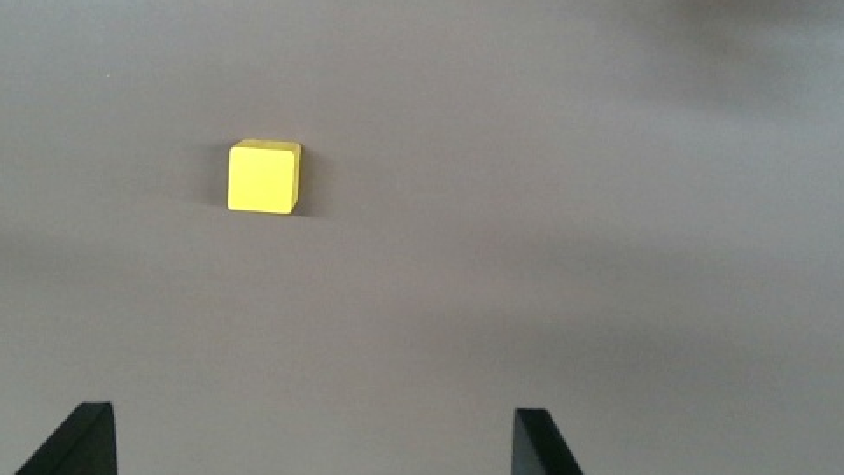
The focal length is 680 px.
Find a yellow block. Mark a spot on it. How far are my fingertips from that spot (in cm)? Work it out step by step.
Where the fingertips would meet: at (320, 424), depth ≈ 16.4 cm
Yellow block: at (267, 177), depth ≈ 51.3 cm
Ahead = object depth − fingertip depth = 51.3 − 16.4 = 34.9 cm
Right of the fingertips ≈ -6.3 cm
Down from the fingertips ≈ -6.0 cm
Total distance = √(ahead² + right² + down²) = √(34.9² + (-6.3)² + (-6.0)²) = 36.0 cm
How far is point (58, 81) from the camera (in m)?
0.555
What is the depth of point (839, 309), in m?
0.582
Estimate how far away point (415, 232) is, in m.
0.574
